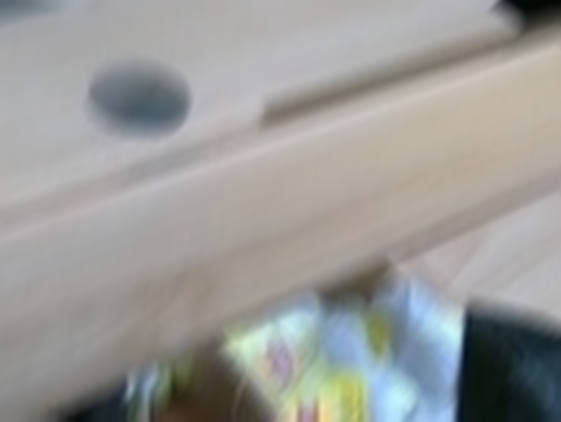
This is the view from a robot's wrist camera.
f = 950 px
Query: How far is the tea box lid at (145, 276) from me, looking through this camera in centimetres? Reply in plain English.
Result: Roughly 7.5 cm from the viewpoint.
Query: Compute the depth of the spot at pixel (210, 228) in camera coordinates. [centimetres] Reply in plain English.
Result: It's roughly 7.8 cm from the lens.
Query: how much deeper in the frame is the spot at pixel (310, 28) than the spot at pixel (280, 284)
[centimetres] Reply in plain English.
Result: Just about 45.7 cm.
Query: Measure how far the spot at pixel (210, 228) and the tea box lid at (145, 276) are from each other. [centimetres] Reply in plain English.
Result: About 0.7 cm, straight-line.
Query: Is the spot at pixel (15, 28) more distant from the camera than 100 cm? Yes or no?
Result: no
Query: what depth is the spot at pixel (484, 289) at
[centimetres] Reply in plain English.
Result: Depth: 41.8 cm.
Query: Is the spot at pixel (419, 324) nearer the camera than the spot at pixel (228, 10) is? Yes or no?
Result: yes
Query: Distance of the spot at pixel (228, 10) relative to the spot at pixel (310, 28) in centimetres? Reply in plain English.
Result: About 4.6 cm, straight-line.
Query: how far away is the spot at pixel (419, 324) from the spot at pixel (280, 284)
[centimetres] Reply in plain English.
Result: They're about 21.8 cm apart.
